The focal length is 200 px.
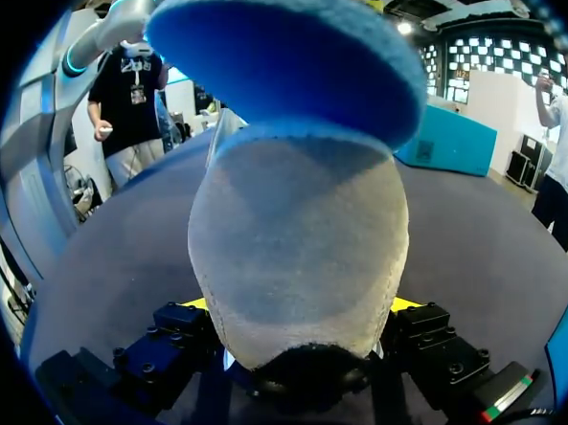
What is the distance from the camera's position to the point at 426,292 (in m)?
0.123

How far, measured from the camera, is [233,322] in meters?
0.057

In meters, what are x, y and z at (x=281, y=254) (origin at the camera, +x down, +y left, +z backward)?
(0.011, 0.001, -0.051)

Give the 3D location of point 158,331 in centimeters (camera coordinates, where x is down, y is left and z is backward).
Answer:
(4.5, 5.1, -5.8)

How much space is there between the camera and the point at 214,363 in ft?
0.224

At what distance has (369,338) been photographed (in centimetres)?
5.7

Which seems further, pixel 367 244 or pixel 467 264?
pixel 467 264

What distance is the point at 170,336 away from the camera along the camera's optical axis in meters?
0.056

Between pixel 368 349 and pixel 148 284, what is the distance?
0.586 ft

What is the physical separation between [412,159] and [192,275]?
0.426m

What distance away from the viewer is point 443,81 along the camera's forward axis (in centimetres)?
341.8

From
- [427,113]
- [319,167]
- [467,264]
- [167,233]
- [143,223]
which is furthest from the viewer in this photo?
[427,113]

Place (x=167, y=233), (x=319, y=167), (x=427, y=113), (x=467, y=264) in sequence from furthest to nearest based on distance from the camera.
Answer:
(x=427, y=113) → (x=167, y=233) → (x=467, y=264) → (x=319, y=167)

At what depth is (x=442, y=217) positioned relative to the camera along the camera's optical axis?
20.4 cm

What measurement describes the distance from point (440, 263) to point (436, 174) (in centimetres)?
27.6

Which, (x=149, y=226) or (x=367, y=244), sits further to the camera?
(x=149, y=226)

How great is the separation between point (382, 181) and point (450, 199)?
30.6 cm

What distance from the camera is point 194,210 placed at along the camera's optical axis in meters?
0.058

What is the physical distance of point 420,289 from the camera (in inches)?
4.98

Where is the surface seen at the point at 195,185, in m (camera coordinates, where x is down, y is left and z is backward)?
(-0.046, 0.147, -0.312)

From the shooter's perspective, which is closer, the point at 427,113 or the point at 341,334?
the point at 341,334

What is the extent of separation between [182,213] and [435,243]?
0.302m

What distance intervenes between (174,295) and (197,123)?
4721mm
